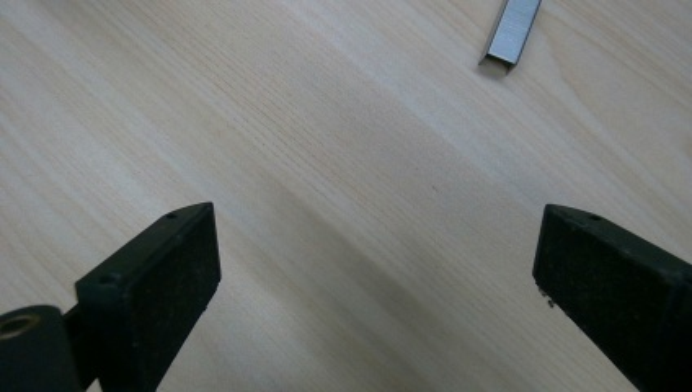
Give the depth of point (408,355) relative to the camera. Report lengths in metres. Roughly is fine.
About 0.13 m from the camera.

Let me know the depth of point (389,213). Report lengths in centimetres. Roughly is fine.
Point (389,213) sits about 14 cm away.

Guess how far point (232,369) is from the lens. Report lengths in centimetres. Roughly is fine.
Approximately 13 cm.

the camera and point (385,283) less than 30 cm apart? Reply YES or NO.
YES

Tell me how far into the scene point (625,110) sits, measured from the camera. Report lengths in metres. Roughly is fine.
About 0.14 m from the camera.

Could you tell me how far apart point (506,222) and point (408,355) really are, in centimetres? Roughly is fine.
Roughly 6 cm.

